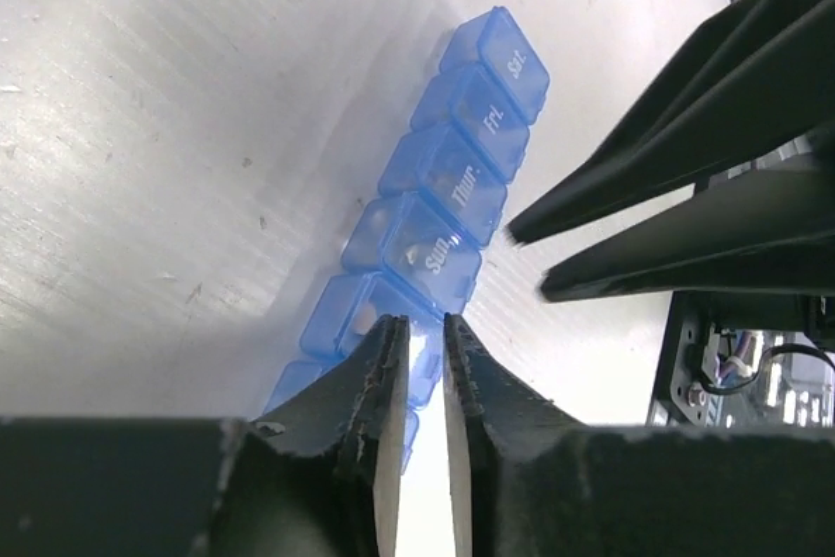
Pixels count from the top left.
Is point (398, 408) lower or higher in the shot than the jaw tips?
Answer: Lower.
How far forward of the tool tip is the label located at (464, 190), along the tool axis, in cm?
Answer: 5.0cm.
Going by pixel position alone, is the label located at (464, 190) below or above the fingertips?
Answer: Above.
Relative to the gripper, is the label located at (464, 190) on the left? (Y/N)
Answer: N
